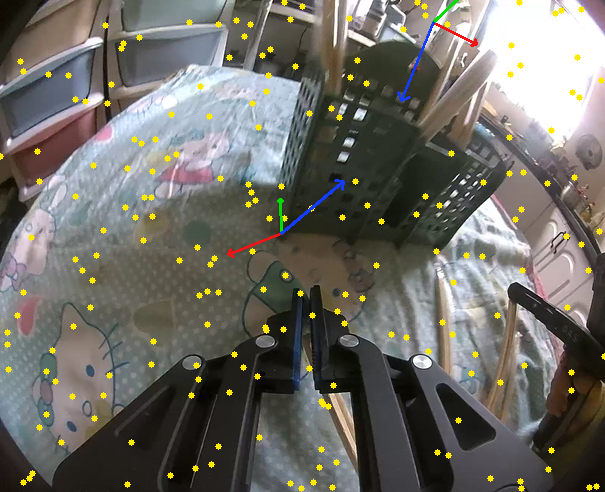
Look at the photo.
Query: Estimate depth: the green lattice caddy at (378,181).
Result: approximately 14.2 cm
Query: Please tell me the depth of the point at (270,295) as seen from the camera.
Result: approximately 13.6 cm
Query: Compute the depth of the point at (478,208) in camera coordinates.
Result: approximately 33.1 cm
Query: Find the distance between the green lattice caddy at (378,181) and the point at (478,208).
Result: approximately 33.2 cm
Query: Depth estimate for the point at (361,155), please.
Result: approximately 12.5 cm
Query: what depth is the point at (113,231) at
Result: approximately 12.7 cm
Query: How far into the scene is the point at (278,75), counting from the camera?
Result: approximately 81.7 cm
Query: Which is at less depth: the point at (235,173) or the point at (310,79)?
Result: the point at (310,79)
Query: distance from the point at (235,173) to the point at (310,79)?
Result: approximately 10.6 cm
